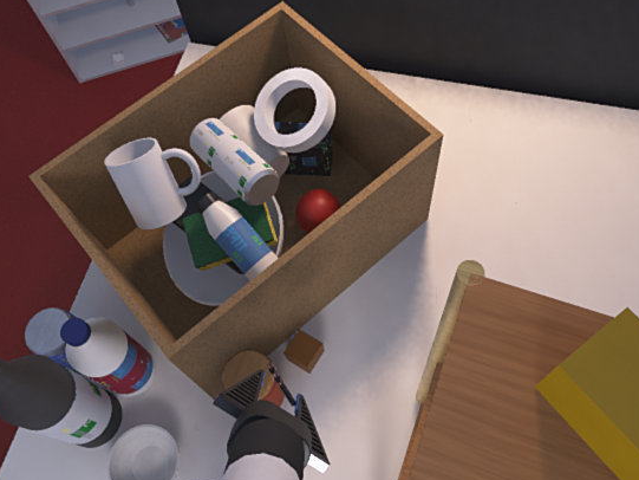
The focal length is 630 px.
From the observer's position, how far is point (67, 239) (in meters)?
1.823

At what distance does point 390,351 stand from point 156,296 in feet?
1.131

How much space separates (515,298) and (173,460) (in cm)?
55.2

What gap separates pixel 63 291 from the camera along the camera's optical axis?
5.753 ft

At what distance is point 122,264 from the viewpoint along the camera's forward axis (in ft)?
3.075

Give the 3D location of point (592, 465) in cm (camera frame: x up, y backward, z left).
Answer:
(-13.5, -38.0, -16.3)

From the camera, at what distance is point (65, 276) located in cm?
177.3

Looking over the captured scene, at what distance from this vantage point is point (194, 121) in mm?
879

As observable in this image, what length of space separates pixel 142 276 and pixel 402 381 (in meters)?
0.405

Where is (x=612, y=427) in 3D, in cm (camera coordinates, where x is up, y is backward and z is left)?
(-10.1, -34.1, -15.7)

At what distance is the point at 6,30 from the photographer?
2.199 m

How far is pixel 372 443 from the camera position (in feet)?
2.648

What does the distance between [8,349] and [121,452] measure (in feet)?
3.482

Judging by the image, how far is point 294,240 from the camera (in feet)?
3.064

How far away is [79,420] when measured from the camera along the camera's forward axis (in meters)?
0.731

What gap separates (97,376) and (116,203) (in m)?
0.256

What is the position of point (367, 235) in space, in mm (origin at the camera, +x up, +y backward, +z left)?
(5, -804, -62)

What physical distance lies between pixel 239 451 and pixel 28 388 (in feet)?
0.983
